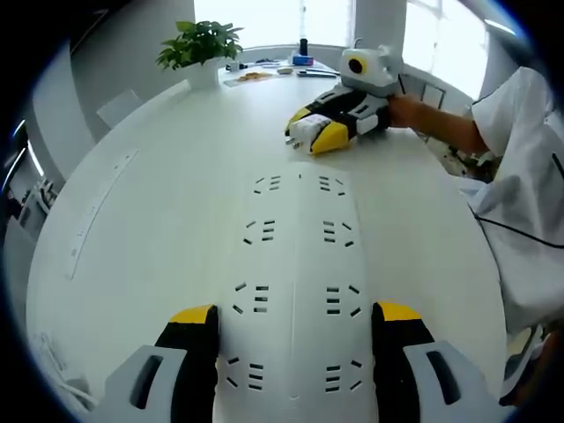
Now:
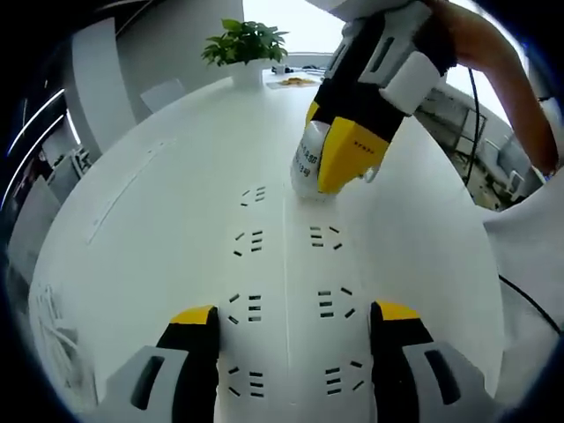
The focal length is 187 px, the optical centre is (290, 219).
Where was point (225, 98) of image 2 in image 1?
[183, 101]
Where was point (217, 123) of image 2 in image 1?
[181, 127]
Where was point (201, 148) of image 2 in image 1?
[170, 154]
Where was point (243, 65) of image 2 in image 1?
[199, 66]
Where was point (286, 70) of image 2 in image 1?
[241, 66]
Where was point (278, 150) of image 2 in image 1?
[250, 145]
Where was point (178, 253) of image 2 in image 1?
[171, 266]
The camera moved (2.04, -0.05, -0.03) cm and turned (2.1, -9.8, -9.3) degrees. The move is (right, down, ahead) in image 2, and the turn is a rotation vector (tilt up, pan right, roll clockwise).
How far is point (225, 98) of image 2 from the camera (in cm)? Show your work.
Same point in image 1: (183, 101)
Lens distortion: too large to triangulate
Depth ≈ 54.2 cm
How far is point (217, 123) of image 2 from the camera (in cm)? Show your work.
Same point in image 1: (181, 127)
Lens distortion: too large to triangulate
Depth ≈ 35.6 cm
